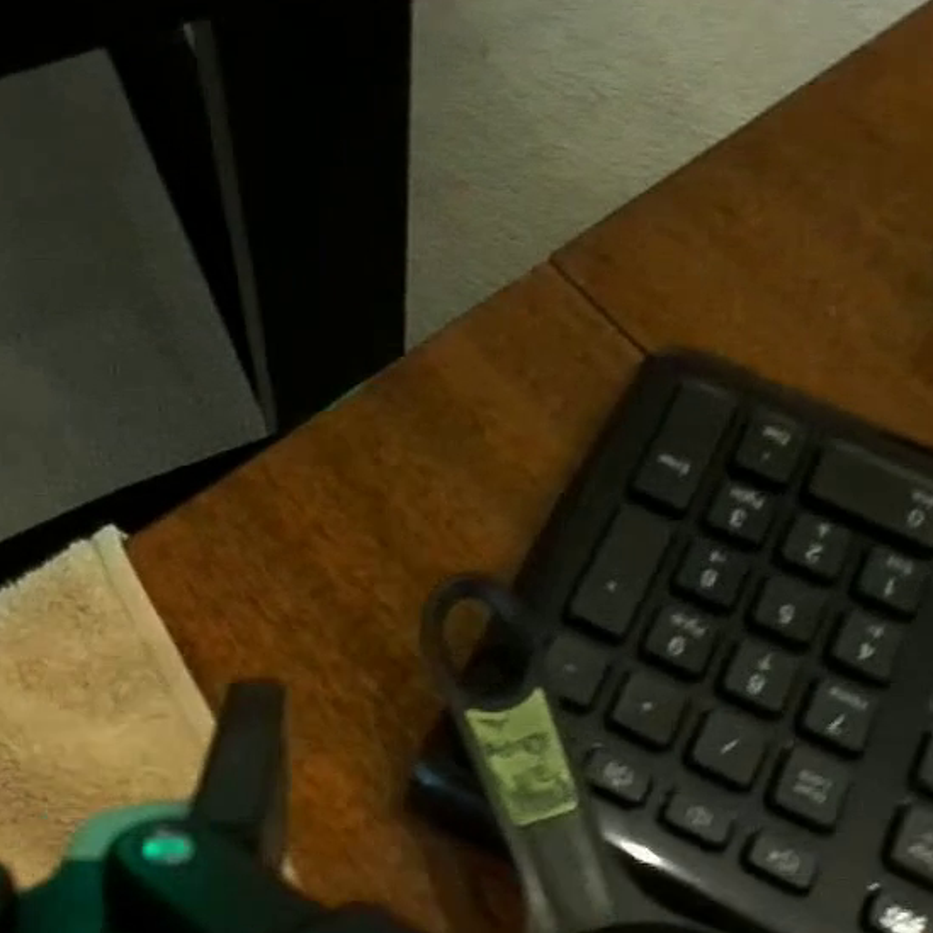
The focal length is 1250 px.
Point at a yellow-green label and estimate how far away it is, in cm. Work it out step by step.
Position in the image: (514, 735)
Edges: (506, 709), (542, 819)
Size in pixels = √((542 - 506)² + (819 - 709)²) = 116 px
True size ≈ 2.4 cm
Depth = focal length × true size / size in pixels = 1250 × 2.4 / 116 = 25.9 cm
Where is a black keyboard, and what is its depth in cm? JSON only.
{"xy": [801, 582], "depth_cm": 28.9}
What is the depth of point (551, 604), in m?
0.29
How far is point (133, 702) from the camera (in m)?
0.29
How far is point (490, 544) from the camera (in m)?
0.31
